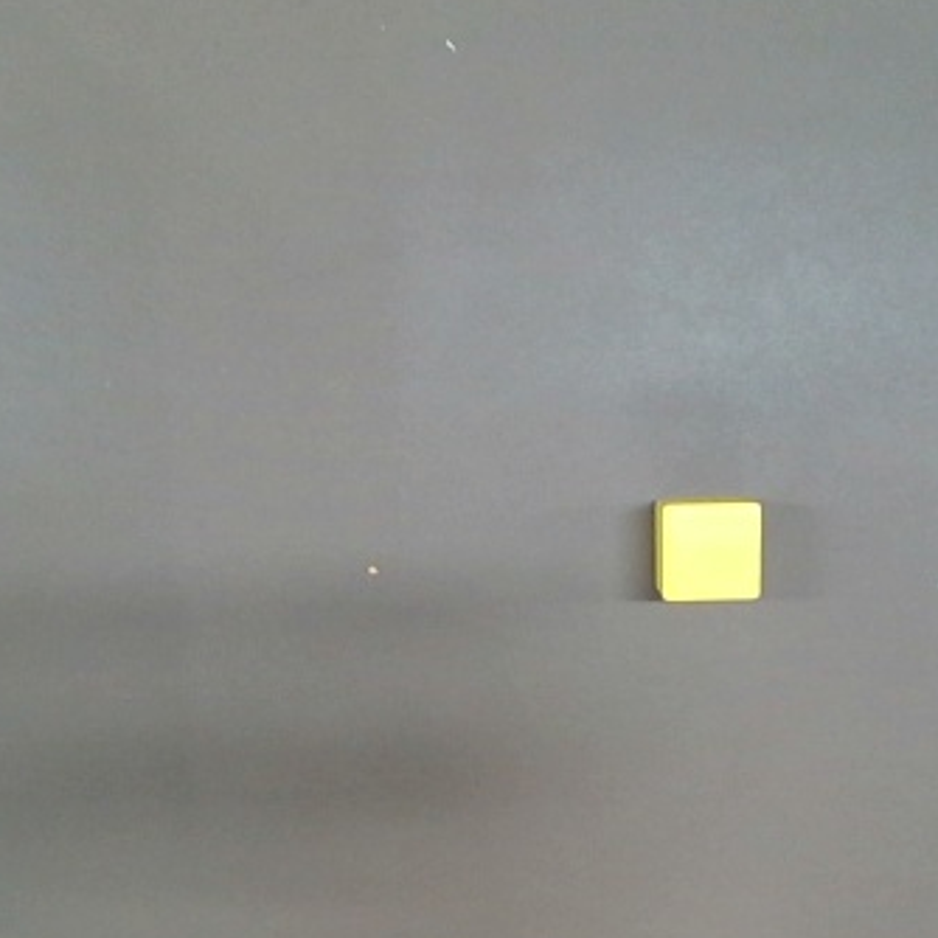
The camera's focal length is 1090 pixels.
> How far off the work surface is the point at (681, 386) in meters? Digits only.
0.000
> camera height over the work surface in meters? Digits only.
0.593
